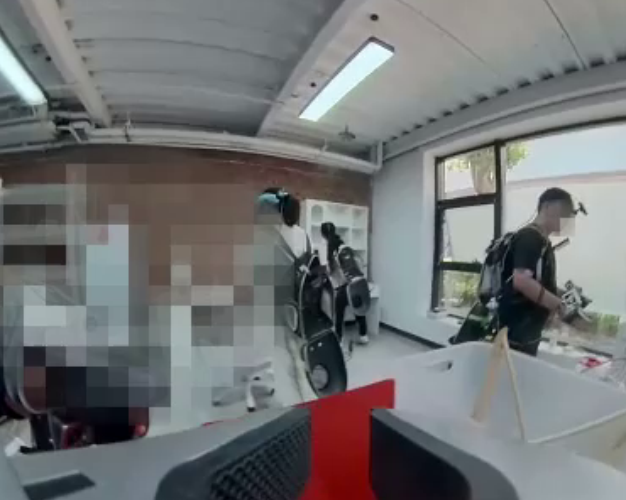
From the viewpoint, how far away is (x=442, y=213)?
3389 mm

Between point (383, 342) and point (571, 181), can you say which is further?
point (383, 342)

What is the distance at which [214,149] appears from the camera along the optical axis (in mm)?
3428

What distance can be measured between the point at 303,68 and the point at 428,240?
8.573ft

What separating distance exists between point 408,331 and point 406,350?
511mm

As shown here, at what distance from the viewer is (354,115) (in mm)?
3130

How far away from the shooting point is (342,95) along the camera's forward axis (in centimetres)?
212.2

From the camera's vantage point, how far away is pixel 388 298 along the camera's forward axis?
3952 millimetres

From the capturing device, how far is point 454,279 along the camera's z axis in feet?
10.445

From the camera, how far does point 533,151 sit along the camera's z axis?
2.195 m

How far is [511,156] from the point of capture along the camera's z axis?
2.443m

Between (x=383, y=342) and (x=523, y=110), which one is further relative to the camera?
(x=383, y=342)

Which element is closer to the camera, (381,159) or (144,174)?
(144,174)

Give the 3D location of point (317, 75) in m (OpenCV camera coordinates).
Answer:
(0.012, -1.745, 2.364)

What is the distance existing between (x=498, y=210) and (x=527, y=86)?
137.9cm

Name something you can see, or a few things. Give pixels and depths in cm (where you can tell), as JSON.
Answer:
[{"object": "person", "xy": [535, 277], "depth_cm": 101.5}, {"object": "container", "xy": [557, 409]}]

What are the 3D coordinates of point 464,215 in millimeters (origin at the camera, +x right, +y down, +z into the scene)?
(1977, -504, 3069)

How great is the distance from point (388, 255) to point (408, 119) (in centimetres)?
202.6
